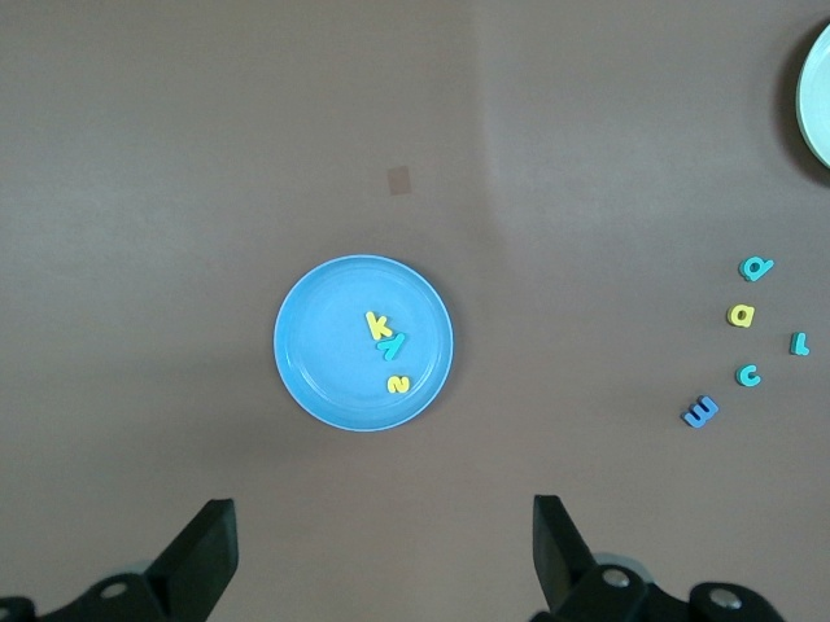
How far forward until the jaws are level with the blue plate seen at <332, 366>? Approximately 41.2 centimeters.
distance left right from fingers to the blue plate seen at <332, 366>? Left by 9.0 centimeters.
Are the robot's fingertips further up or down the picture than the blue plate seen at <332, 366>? Down.
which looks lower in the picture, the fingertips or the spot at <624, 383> The fingertips.
